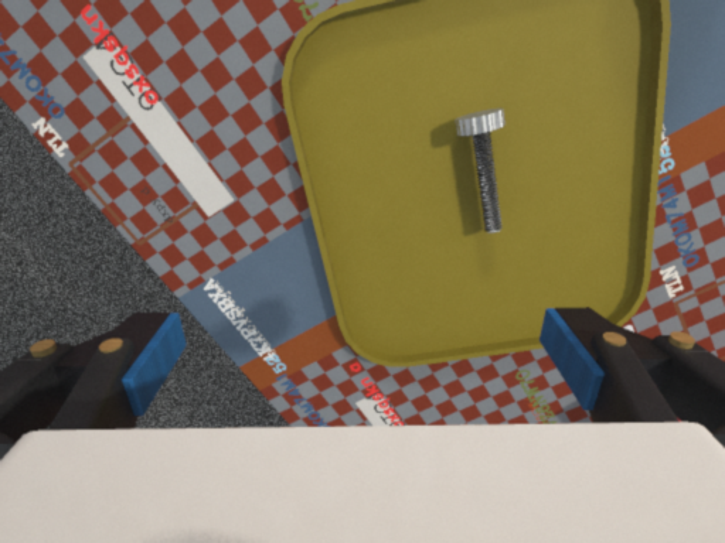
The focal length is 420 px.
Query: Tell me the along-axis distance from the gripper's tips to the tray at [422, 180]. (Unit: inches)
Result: 5.7 in
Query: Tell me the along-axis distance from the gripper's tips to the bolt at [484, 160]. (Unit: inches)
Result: 5.1 in
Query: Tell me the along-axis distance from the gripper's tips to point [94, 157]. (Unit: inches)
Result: 6.2 in
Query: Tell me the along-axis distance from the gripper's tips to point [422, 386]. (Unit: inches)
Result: 5.5 in
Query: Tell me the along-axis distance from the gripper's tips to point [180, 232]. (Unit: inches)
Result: 6.0 in
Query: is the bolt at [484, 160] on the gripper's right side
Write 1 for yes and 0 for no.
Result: 1
